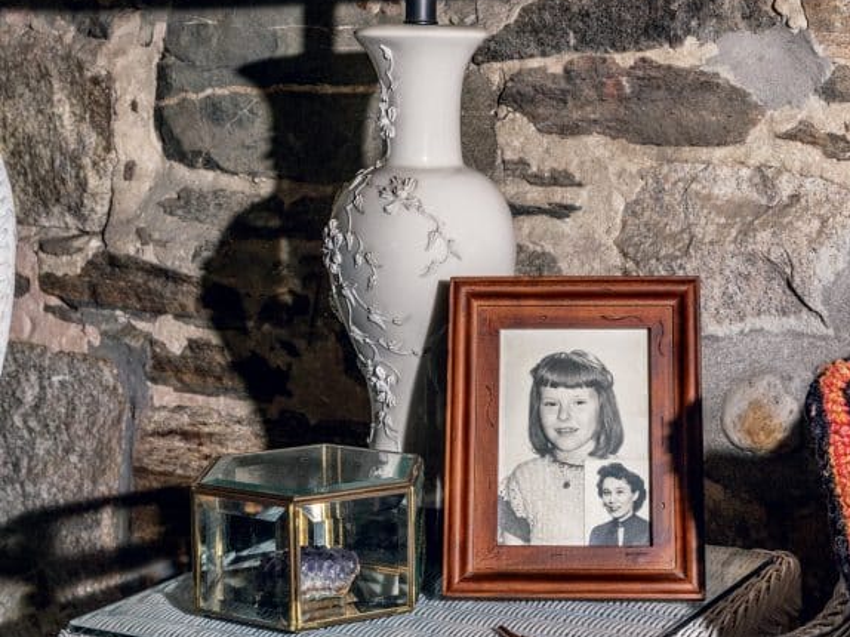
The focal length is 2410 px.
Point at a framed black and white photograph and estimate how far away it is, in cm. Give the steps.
Position in the image: (573, 439)
Edges: (570, 593), (573, 280)
Size in pixels = sqrt((573 - 570)**2 + (593 - 280)**2) = 313 px
Actual size ~ 23.3 cm
Distance = focal length * actual size / size in pixels = 2410 * 23.3 / 313 = 179.4 cm
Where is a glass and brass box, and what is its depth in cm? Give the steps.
Position in the image: (308, 537)
Edges: (193, 548), (421, 522)
Size in pixels = sqrt((421 - 193)**2 + (548 - 522)**2) = 229 px
Actual size ~ 16.6 cm
Distance = focal length * actual size / size in pixels = 2410 * 16.6 / 229 = 174.7 cm
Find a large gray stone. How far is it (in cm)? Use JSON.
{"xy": [633, 15], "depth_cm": 207.7}
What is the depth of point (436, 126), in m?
1.879
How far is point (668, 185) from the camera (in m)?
2.075
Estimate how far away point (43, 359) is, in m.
2.387
